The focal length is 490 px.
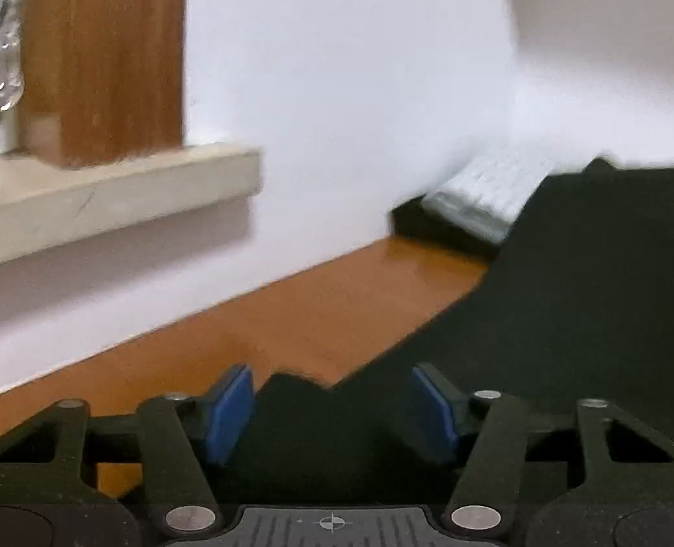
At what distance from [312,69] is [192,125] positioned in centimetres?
11.7

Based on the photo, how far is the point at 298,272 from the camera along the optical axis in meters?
0.385

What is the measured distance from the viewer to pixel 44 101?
0.206 metres

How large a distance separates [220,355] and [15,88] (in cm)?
19.7

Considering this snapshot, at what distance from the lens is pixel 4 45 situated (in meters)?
0.199

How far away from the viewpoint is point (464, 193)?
459 mm

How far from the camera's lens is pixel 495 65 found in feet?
1.920

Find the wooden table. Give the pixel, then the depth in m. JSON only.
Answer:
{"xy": [257, 333], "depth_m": 0.297}

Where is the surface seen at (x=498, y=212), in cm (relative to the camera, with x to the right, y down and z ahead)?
(15.2, -5.7, 43.8)

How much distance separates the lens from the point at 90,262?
0.246 metres

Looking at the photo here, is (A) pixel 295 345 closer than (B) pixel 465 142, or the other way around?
(A) pixel 295 345

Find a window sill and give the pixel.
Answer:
(30, 203)

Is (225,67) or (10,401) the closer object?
(10,401)

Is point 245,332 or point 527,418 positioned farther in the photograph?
point 245,332

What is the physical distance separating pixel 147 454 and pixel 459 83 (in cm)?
54.2

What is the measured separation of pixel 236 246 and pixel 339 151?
125 mm

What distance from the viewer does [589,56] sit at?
58.1 centimetres

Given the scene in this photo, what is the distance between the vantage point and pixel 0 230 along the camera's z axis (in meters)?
0.168

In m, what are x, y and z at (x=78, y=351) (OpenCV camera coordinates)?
(-0.148, 0.046, 0.250)
